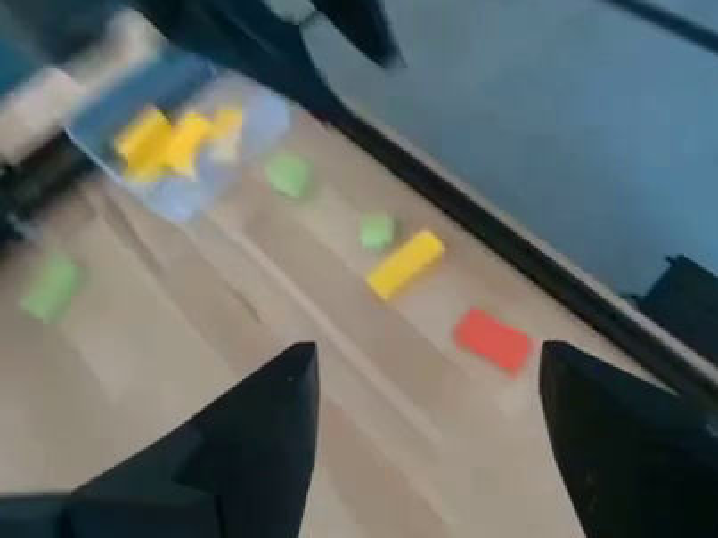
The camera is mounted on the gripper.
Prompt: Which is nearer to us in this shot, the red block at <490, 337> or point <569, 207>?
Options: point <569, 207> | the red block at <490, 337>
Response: the red block at <490, 337>

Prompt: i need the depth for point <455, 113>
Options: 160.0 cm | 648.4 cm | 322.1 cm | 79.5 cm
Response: 160.0 cm

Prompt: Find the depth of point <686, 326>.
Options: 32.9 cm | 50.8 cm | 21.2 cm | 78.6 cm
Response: 78.6 cm

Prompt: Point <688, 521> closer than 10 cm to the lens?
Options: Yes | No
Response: Yes

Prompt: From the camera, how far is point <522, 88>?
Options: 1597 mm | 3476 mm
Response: 1597 mm

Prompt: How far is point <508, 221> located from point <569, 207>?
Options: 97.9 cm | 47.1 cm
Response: 97.9 cm

